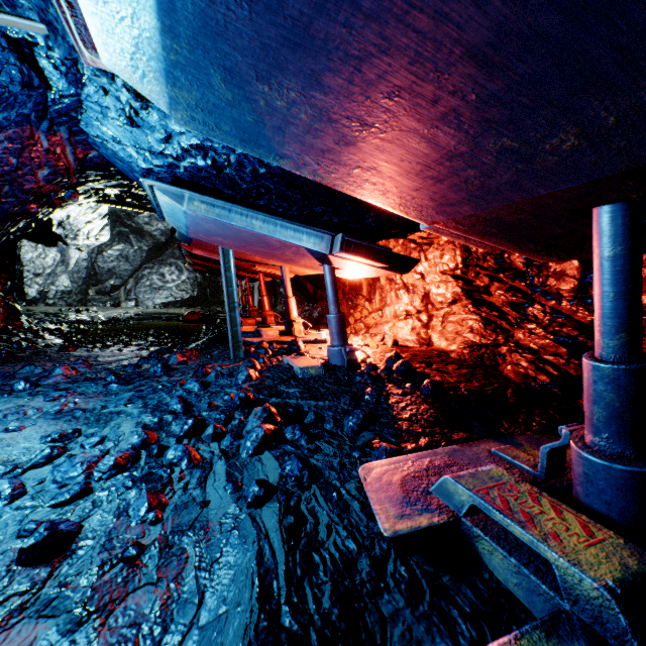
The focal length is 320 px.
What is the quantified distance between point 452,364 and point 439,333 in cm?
135

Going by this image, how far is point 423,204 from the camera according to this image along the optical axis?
1.77m

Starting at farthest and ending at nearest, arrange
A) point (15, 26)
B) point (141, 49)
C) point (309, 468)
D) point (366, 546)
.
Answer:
point (15, 26), point (309, 468), point (366, 546), point (141, 49)

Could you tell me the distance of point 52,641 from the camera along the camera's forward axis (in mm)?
1155

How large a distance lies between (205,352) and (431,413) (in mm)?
4232

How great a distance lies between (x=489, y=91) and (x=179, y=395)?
12.0 feet

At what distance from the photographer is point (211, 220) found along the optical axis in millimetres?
3277

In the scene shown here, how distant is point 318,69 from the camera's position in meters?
0.98

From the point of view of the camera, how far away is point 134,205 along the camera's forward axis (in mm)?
11609

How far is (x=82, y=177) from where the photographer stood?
4840mm

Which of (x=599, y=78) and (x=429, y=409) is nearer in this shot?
(x=599, y=78)

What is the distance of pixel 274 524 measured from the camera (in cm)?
170

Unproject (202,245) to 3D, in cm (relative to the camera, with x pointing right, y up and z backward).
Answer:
(-240, 154, -644)

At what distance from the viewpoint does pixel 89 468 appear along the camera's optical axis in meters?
2.18

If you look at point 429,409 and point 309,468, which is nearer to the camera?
point 309,468

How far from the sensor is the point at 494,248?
2373 millimetres

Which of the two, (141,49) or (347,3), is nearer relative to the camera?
(347,3)

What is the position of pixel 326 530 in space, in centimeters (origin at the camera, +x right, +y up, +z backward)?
(2, -107, -167)

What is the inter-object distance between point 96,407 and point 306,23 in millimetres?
3828

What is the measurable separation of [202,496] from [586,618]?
1885 millimetres

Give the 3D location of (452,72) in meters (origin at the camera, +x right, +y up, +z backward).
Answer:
(0.36, 0.69, -0.89)

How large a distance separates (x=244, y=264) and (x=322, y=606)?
7.95 meters

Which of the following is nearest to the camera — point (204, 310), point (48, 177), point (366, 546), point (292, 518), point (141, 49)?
point (141, 49)
